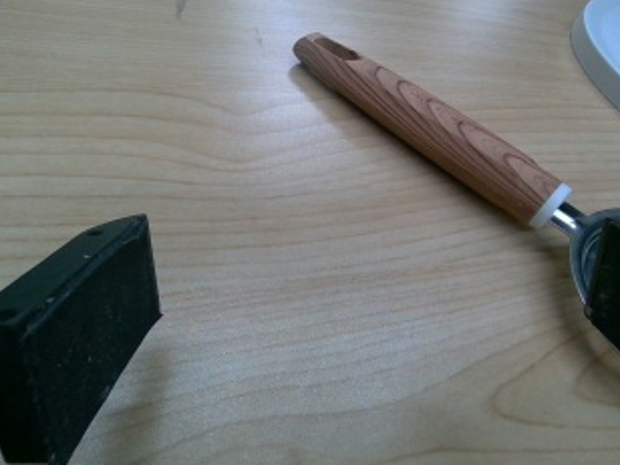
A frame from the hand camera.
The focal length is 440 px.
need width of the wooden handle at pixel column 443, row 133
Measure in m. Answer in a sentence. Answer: The wooden handle at pixel column 443, row 133 measures 0.019 m across.
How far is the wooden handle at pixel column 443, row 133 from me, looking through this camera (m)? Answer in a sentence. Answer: From where the picture was taken, the wooden handle at pixel column 443, row 133 is about 0.156 m away.
